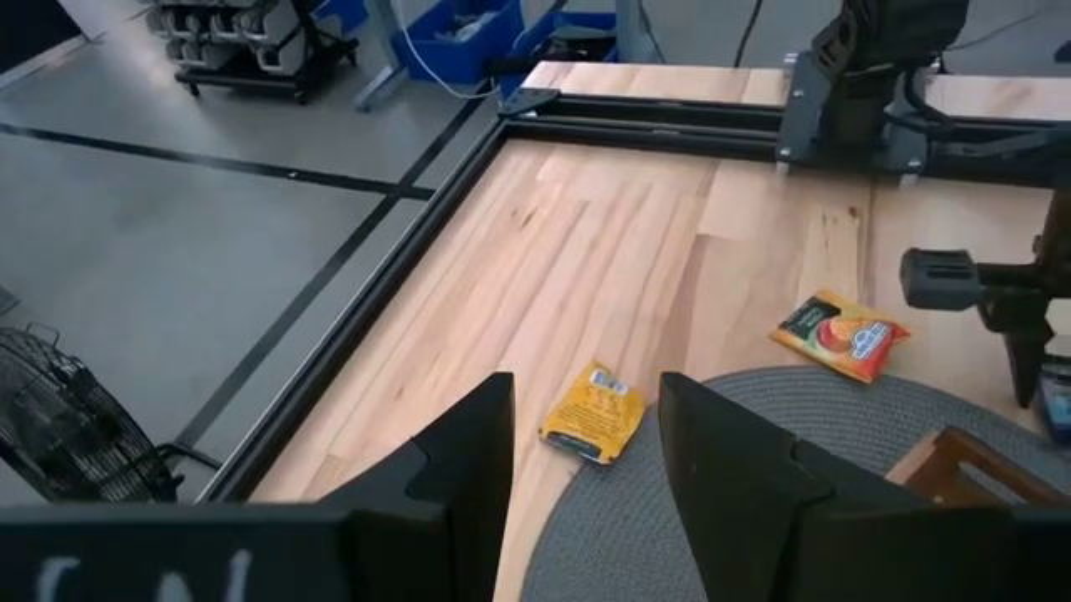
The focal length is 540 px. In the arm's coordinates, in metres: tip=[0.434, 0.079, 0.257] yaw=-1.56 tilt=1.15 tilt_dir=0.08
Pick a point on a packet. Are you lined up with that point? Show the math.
Packet: pixel (834, 328)
Going straight down, the gripper lands: below the picture
Error right in the picture ~ 0.174 m
Error up in the picture ~ 0.209 m
Picture right, in the arm's axes = (cos(yaw), sin(yaw)) = (cos(-1.56), sin(-1.56)) = (0.011, -1.000)
Picture up, in the arm's axes = (-sin(yaw), cos(yaw)) = (1.000, 0.011)
Move = error right * picture right + error up * picture up = 0.174 * (0.011, -1.000) + 0.209 * (1.000, 0.011) = (0.211, -0.172) m
New position = tip + move = (0.434, 0.079) + (0.211, -0.172) = (0.645, -0.093) m
Distance to move = sqrt(0.211**2 + (-0.172)**2) = 0.272 m
Lined up (within 0.02 m)? 0.272 >= 0.02, so no
